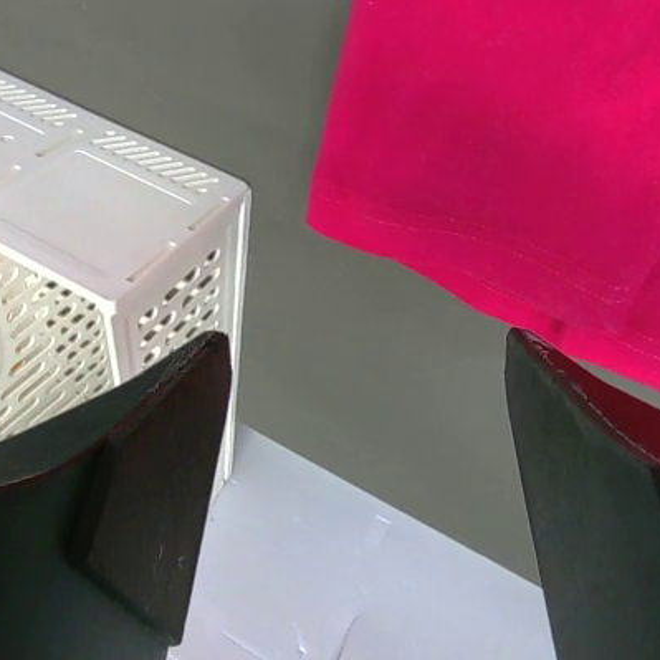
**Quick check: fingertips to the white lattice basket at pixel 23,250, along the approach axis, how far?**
approximately 0.073 meters

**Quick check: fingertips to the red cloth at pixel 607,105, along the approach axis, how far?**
approximately 0.078 meters

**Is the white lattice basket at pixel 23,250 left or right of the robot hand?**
left

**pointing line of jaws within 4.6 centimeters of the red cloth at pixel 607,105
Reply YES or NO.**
NO

